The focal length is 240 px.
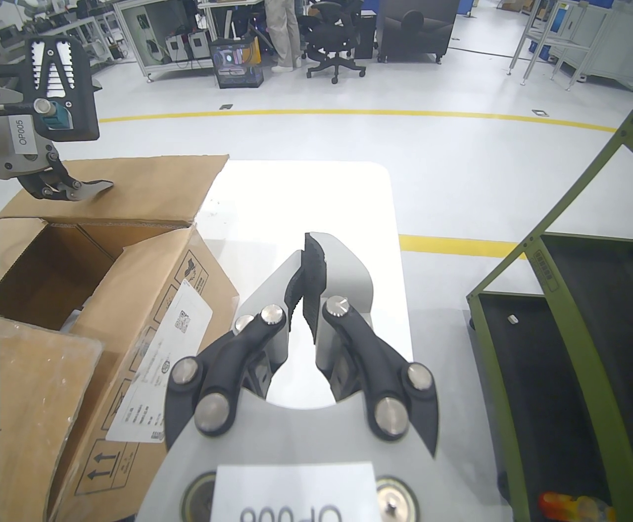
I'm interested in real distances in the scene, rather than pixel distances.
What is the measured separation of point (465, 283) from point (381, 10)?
3.06 m

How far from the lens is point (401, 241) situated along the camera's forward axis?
1189 millimetres

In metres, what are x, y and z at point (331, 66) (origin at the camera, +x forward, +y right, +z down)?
(2.549, 0.162, -2.204)

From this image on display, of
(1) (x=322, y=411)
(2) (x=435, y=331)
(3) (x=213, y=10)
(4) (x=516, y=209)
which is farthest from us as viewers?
(3) (x=213, y=10)

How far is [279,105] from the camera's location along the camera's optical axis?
209.7 cm

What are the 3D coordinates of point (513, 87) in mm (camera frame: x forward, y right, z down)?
(2154, 1933, -1688)

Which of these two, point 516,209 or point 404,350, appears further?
point 516,209

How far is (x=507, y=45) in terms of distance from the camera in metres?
2.89

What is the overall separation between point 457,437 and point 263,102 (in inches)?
105.33

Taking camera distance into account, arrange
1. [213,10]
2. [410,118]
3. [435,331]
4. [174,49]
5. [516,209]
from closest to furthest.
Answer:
[435,331] → [516,209] → [410,118] → [213,10] → [174,49]

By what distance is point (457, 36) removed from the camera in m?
3.13

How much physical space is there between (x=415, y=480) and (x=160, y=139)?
8.185 feet

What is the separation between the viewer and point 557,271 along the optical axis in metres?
0.52

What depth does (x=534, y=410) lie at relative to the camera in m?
0.65

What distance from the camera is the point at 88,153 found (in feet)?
5.95

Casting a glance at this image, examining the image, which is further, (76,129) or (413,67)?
(413,67)

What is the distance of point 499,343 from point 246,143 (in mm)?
1904

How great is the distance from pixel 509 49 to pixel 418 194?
3.38m

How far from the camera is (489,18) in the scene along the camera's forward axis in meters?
3.89

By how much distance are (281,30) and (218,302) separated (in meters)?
3.22

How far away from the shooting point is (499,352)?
74.8 centimetres

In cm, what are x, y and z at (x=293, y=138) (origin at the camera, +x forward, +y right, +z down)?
(175.9, -19.5, -92.7)

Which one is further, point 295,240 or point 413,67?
point 413,67
